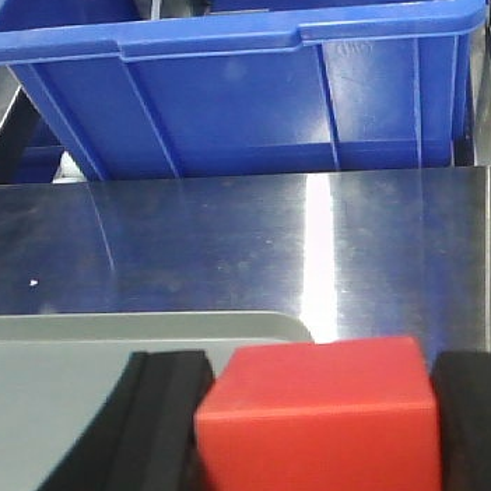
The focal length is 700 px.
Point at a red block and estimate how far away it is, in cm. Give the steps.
Pixel: (321, 442)
Endpoints: (205, 463), (438, 453)
Span in pixels = √((438 − 205)² + (463 − 453)²) = 233 px
Real span ≈ 3.2 cm
Distance from the camera = focal length × real span / span in pixels = 700 × 3.2 / 233 = 9.6 cm
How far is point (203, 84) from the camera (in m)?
0.506
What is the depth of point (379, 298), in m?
0.452
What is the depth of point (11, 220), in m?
0.556
